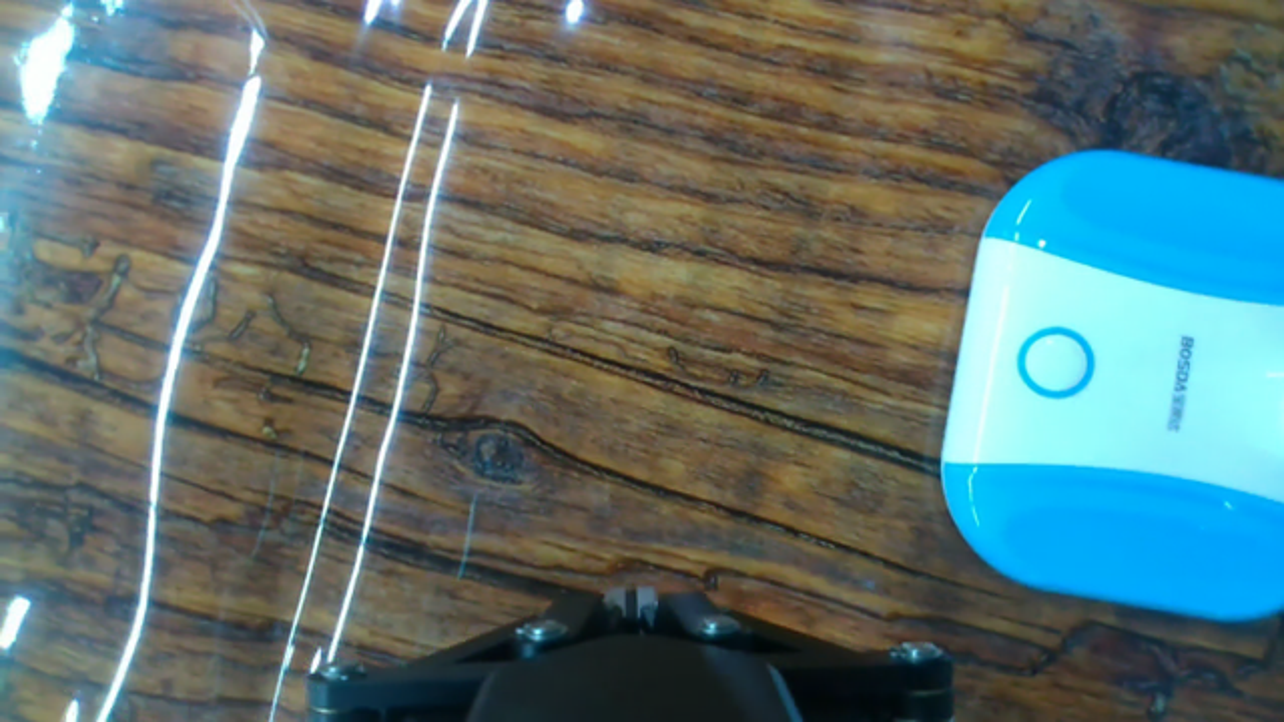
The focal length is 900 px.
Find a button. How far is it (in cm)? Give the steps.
Location: (1054, 362)
Endpoints: (1031, 336), (1082, 387)
Size in pixels = √((1082 - 1031)² + (387 - 336)²) = 72 px
Real size ≈ 2.6 cm
Distance from the camera = focal length · real size / size in pixels = 900 · 2.6 / 72 = 32.5 cm
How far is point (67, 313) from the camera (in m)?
0.369
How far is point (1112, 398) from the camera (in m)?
0.330
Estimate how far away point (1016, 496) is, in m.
0.337
